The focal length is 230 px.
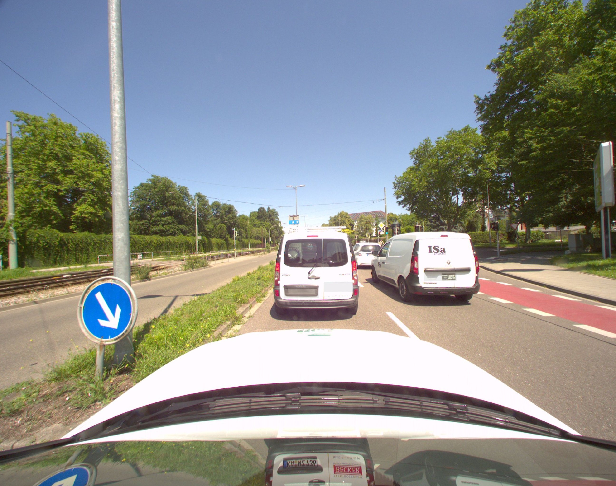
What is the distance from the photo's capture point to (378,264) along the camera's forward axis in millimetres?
8065

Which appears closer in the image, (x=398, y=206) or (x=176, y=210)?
(x=176, y=210)

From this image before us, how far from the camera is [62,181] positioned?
22.4 meters

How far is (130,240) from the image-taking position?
27.1m

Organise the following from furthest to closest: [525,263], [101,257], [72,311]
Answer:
[101,257] → [525,263] → [72,311]

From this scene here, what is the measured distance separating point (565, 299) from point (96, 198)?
3411 centimetres

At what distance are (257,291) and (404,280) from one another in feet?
13.0

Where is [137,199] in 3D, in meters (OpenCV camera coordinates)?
(-33.28, -7.89, 43.98)

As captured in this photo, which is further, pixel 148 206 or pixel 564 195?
pixel 148 206

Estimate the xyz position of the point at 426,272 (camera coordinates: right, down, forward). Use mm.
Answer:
(2688, 720, 5439)

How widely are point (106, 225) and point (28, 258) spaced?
1262 centimetres

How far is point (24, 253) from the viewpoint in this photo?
1719 cm

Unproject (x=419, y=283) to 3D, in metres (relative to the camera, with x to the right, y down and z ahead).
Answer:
(2.49, 0.97, 5.36)

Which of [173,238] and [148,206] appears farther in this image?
[148,206]

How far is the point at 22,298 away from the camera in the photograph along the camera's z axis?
25.6 ft

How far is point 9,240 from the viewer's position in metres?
16.2

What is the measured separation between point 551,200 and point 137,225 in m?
55.5

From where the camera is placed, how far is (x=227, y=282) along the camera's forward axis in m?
9.31

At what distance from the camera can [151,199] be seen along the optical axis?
139ft

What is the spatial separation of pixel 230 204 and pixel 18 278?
56226mm

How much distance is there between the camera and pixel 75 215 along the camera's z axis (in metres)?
24.1

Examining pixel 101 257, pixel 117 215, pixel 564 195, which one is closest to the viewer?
pixel 564 195

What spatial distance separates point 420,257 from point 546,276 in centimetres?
695
